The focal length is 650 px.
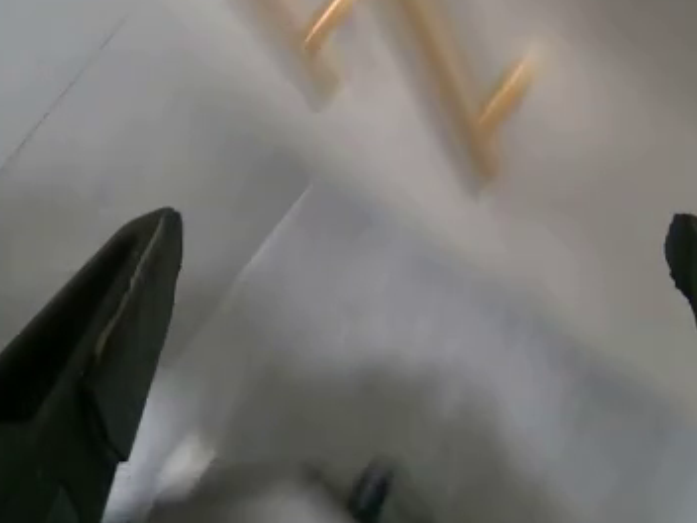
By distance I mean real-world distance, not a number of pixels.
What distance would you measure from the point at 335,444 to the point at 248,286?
10.46 inches

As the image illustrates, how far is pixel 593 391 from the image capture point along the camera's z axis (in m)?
0.714

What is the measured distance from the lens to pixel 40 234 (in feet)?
2.304

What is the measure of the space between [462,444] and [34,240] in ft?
1.722

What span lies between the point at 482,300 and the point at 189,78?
1.419ft

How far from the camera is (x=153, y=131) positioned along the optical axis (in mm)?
725

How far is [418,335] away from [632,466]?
0.939ft

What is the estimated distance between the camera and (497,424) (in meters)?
0.747

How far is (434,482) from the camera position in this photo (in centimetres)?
75.4

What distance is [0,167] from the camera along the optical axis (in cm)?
63.4

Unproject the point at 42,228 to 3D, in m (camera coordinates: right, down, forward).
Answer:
(-0.322, -0.035, 0.698)

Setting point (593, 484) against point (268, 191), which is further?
point (268, 191)

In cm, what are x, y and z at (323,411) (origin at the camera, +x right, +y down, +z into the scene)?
(-3.1, 19.2, 84.1)

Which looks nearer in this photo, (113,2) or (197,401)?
(113,2)

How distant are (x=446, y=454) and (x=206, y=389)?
35.4 cm

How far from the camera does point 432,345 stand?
31.87 inches

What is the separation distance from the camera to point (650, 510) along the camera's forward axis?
0.653 meters

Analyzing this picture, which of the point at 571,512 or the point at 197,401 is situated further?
the point at 197,401

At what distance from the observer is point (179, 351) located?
0.953 m

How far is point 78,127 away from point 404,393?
0.477m

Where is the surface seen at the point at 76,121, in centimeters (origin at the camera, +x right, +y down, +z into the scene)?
(-27.4, -14.1, 66.1)
